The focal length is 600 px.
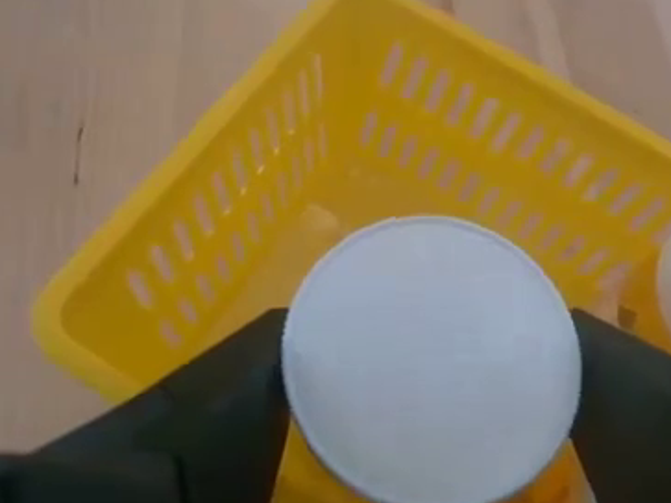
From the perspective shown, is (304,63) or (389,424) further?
(304,63)

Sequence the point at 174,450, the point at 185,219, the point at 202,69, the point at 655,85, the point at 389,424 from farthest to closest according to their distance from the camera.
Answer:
the point at 655,85 > the point at 202,69 > the point at 185,219 > the point at 389,424 > the point at 174,450

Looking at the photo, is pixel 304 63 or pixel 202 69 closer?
pixel 304 63

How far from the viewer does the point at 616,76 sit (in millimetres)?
221

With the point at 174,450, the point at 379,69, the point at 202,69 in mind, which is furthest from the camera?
the point at 202,69

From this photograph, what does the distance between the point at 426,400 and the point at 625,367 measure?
2.8cm

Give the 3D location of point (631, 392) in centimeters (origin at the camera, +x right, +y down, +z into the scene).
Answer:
(4.0, 1.9, 7.8)

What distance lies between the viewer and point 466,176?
169 mm

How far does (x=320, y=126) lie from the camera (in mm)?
166

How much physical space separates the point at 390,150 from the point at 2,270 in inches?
4.34

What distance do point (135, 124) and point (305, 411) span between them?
0.419 ft

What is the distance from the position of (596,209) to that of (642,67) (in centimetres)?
10.7

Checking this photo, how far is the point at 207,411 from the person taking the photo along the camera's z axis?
0.070 meters

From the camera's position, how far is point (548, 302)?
91 mm

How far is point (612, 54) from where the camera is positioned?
0.226 m

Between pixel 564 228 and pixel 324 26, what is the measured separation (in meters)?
0.084

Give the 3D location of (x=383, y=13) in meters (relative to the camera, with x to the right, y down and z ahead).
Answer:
(0.012, -0.058, 0.146)

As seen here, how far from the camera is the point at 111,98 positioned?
18.6cm

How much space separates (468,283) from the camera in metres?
0.092

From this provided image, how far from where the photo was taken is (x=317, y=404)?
86 mm

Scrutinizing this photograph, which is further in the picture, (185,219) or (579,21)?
(579,21)

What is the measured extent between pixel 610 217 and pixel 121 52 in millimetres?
156

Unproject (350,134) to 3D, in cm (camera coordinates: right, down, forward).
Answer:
(0.5, -3.5, 17.8)
